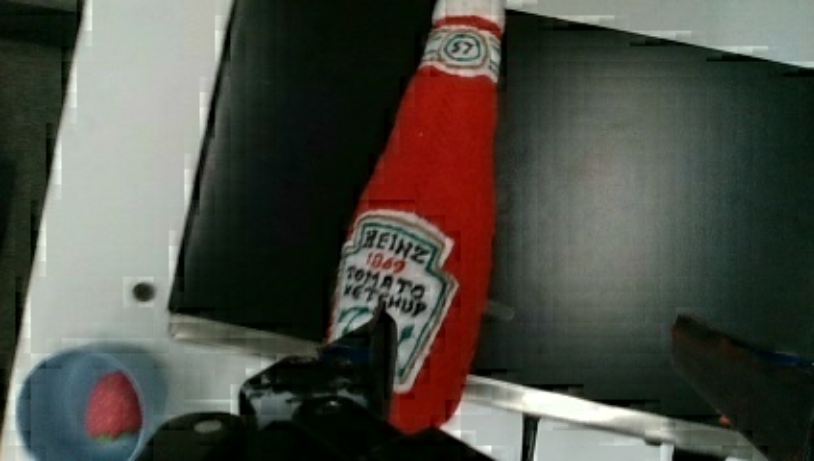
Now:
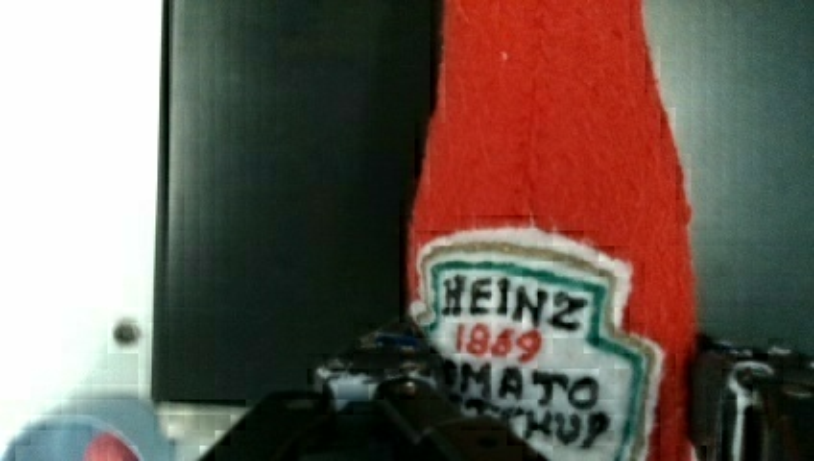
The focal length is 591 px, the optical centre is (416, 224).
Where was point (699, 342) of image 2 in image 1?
on the gripper
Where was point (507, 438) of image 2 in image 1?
on the gripper
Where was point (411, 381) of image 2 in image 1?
on the gripper
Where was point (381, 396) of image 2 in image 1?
on the gripper
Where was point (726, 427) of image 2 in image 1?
on the gripper
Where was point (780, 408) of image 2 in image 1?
on the gripper
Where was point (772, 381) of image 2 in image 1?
on the gripper
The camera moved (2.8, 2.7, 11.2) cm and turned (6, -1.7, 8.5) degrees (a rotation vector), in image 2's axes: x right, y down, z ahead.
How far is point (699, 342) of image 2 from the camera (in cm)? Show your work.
In image 1: it moves with the camera, so can't triangulate
Depth ≈ 13.9 cm
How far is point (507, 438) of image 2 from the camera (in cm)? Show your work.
In image 1: it moves with the camera, so can't triangulate
Depth ≈ 8.5 cm
